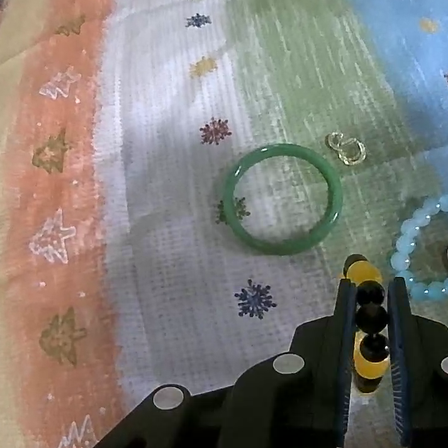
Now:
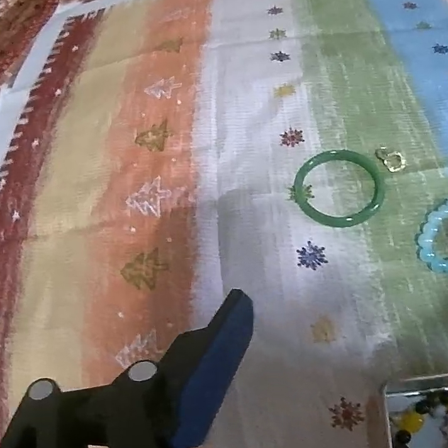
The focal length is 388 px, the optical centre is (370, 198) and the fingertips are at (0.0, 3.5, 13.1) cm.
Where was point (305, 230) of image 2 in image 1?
[243, 263]
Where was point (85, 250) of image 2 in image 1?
[0, 314]
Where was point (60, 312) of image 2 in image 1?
out of view
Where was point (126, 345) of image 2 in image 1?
[64, 436]
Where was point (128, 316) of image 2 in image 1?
[59, 399]
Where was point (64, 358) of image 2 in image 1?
out of view
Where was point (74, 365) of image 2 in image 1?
out of view
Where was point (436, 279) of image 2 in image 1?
[417, 311]
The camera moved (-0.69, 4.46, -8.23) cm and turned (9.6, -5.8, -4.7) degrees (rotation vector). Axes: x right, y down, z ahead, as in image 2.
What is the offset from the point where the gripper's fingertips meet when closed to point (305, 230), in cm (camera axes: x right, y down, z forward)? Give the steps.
Same point in image 1: (243, 263)
Lens distortion: small
Corrected for the turn = (243, 263) rotated by (-9.6, 5.8, 4.7) degrees = (273, 320)
Parallax in y = 320 - 230 = 90 px
Pixels from centre = 320 - 198 = 122 px
Depth = (focal length × move down - pixels from centre × move ahead) / parallax = (388 × 4.46 - 122 × (-8.23)) / 90 = (1730.48 - (-1004.06)) / 90 = 2734.54 / 90 = 30.4 cm
Right of the camera = (x - centre x) × depth / focal length = (305 - 370) × 30.4 / 388 = -5.1 cm
Down from the camera = (y - centre y) × depth / focal length = (230 - 198) × 30.4 / 388 = 2.5 cm
Offset = (right, down, depth) - fingertips = (-5.1, 2.5, 30.4) - (0.0, 3.5, 13.1) = (-5.1, -1.0, 17.3) cm
Would the fingertips close on that exact spot? no
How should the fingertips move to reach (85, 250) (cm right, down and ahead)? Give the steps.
Same point in image 1: (0, 314)
Lens distortion: too large to triangulate
Depth ≈ 25.5 cm
Right of the camera ≈ -23.6 cm
Down from the camera ≈ 4.3 cm
Offset = (right, down, depth) - fingertips = (-23.6, 4.3, 25.5) - (0.0, 3.5, 13.1) = (-23.6, 0.8, 12.4) cm
Would the fingertips close on that exact spot? no
